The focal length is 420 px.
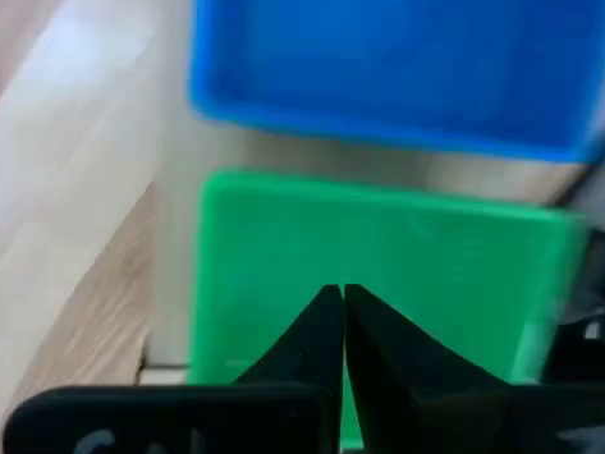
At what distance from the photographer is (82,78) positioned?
0.228m

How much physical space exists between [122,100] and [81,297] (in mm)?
123

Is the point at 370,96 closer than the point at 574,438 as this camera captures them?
No

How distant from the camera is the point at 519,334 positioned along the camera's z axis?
0.607 feet

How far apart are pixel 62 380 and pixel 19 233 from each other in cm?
10.1

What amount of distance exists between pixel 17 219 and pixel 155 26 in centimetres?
13.7

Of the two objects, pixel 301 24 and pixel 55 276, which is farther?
pixel 55 276

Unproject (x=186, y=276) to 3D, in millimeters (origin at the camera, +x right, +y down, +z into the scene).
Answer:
(-63, 27, 224)

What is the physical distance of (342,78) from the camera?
0.651ft

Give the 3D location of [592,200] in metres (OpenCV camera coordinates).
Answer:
(0.222, -0.021, 0.313)

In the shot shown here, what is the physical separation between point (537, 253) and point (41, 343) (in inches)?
11.26

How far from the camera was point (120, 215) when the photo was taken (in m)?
0.250

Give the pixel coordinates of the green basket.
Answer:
(403, 253)

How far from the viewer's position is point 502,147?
0.523 ft

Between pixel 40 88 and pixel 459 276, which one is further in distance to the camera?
pixel 40 88

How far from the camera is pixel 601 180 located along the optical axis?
311 mm

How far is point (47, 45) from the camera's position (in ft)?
0.726

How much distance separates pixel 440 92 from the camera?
0.686 ft
